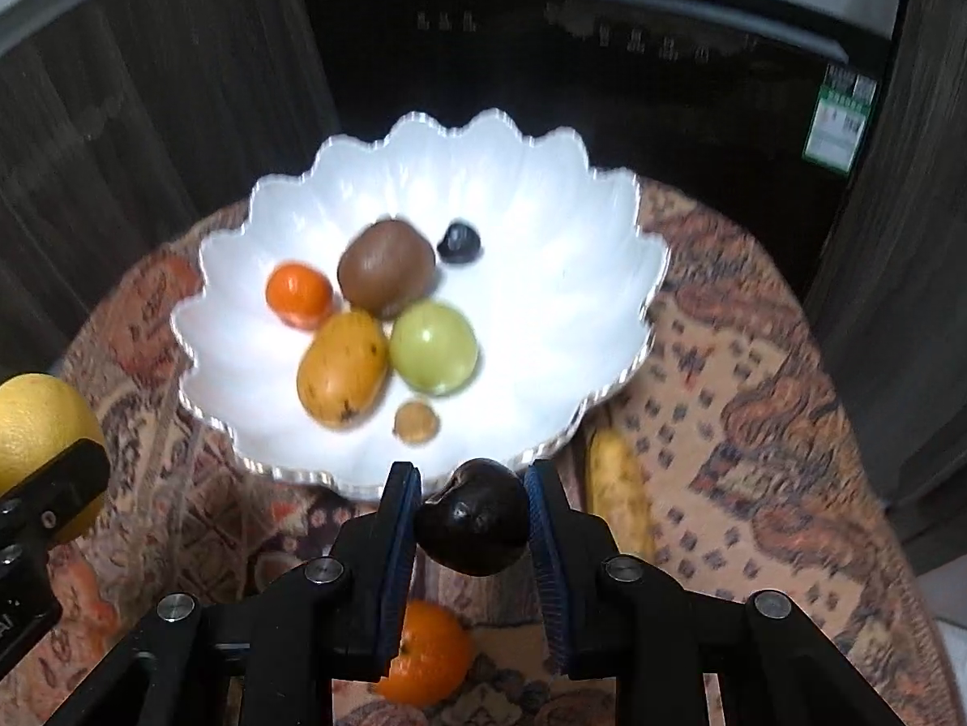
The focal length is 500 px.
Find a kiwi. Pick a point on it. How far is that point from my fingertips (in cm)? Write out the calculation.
Where the fingertips would meet: at (474, 482), depth ≈ 12.9 cm
Kiwi: at (389, 263), depth ≈ 29.1 cm
Ahead = object depth − fingertip depth = 29.1 − 12.9 = 16.2 cm
Right of the fingertips ≈ -4.9 cm
Down from the fingertips ≈ -8.4 cm
Total distance = √(ahead² + right² + down²) = √(16.2² + (-4.9)² + (-8.4)²) = 18.9 cm
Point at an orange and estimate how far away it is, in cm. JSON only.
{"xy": [430, 669], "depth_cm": 17.1}
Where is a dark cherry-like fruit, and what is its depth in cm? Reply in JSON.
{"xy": [474, 530], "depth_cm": 9.9}
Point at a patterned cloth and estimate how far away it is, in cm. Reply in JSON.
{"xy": [758, 493], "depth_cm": 22.3}
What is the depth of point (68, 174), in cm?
36.5
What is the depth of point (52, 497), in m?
0.10
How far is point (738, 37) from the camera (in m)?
0.28
